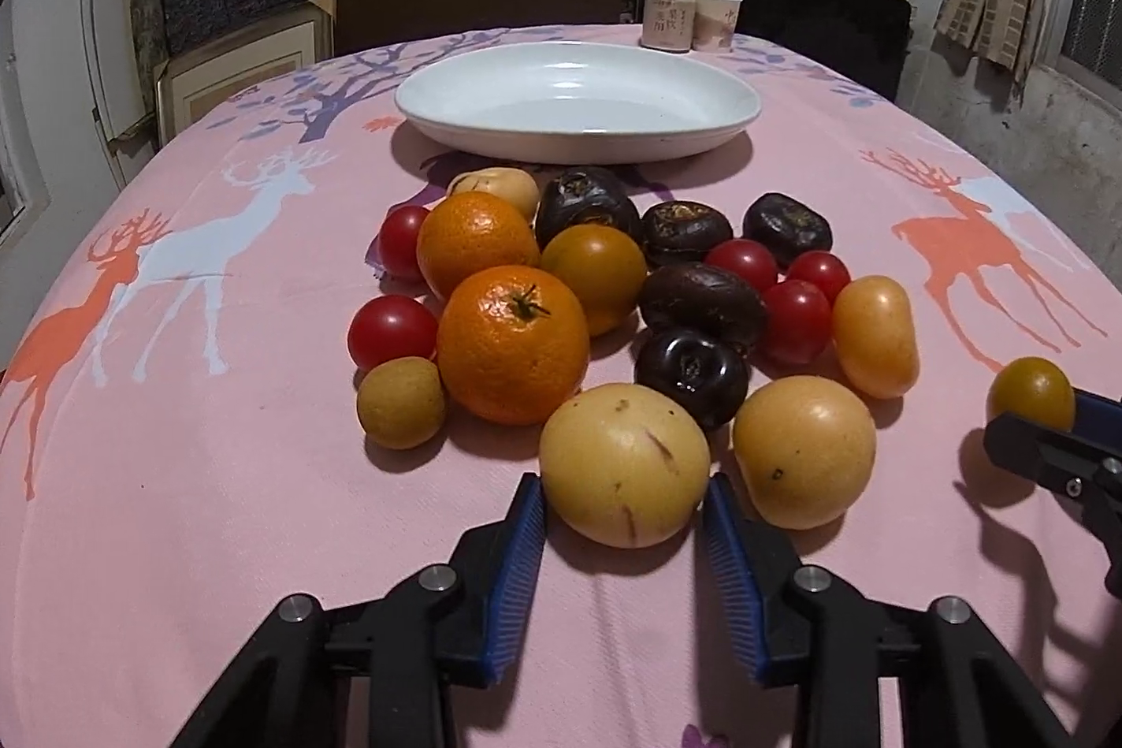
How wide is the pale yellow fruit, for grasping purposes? 42 millimetres
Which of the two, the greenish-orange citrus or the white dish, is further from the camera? the white dish
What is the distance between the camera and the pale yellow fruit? 104 millimetres
